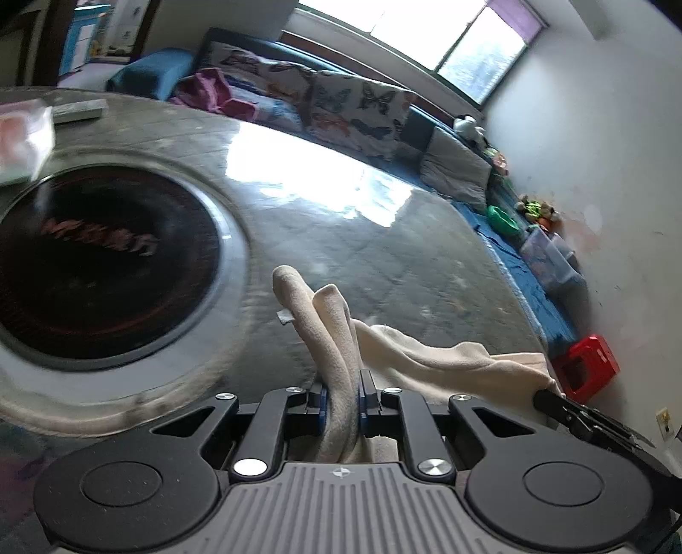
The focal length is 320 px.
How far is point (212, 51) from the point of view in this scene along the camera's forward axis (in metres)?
1.17

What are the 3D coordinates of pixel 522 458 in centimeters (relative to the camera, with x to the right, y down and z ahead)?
(4.1, 3.6, 5.8)

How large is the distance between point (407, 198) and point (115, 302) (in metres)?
0.51

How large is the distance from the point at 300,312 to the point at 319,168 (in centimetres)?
37.1

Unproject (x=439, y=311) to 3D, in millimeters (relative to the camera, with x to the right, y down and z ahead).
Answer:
(114, 13, 363)

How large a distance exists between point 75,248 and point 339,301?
215 mm

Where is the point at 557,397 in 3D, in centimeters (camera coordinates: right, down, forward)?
(18.3, 8.3, 21.6)

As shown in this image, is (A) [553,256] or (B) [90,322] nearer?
(B) [90,322]

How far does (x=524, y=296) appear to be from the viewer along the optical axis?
4.932 feet

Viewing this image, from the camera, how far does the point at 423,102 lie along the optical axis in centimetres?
217.8

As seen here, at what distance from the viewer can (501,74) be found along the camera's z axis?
2.32 meters

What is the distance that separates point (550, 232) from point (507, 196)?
1.526 ft

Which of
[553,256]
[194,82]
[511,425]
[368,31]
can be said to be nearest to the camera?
[511,425]

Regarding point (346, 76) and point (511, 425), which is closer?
point (511, 425)

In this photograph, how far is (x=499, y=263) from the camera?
1.60 metres

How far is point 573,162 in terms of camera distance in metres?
1.80

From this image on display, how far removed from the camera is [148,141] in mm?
304

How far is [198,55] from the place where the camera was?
1.18 m

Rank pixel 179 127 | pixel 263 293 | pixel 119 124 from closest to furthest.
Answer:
pixel 263 293 < pixel 119 124 < pixel 179 127

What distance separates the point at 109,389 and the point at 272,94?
1691 millimetres

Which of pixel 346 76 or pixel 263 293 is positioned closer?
pixel 263 293

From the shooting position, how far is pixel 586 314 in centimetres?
168.3

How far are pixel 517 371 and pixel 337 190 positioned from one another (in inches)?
13.27
